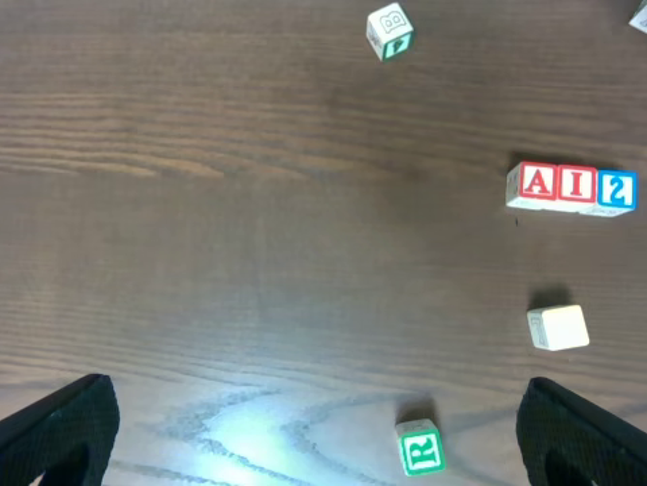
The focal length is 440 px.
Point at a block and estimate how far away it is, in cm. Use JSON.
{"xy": [557, 323], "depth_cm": 32.8}
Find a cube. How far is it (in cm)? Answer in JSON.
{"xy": [422, 452], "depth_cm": 31.7}
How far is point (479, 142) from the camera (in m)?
0.384
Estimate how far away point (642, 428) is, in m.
0.341
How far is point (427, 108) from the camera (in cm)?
39.1
